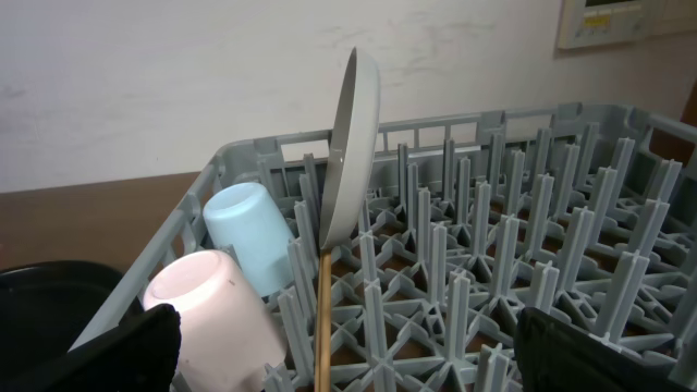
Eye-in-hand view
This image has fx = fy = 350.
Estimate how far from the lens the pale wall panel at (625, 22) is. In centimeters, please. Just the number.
53.0
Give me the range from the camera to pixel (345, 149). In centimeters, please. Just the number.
23.2
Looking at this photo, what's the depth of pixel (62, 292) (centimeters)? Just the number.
38.1
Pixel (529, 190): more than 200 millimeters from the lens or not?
Yes
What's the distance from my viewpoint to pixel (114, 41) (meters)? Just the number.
0.533
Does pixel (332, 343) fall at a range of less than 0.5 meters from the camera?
Yes
